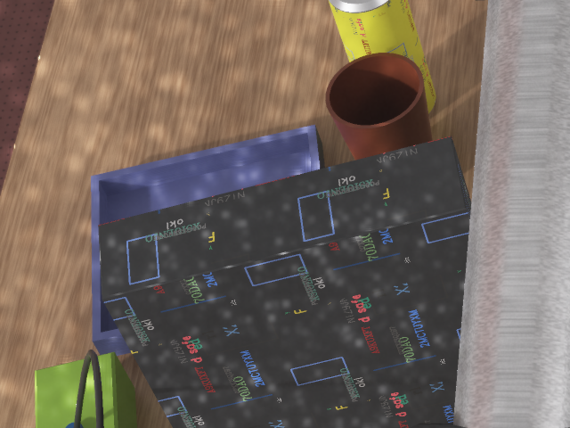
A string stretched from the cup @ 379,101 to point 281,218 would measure 36 centimeters.
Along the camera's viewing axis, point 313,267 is 110 centimeters out.
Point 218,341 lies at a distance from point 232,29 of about 53 centimeters.
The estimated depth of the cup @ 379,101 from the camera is 145 centimeters.
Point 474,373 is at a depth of 89 centimeters.
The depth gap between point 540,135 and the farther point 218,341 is 21 centimeters.
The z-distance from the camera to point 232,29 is 162 centimeters.
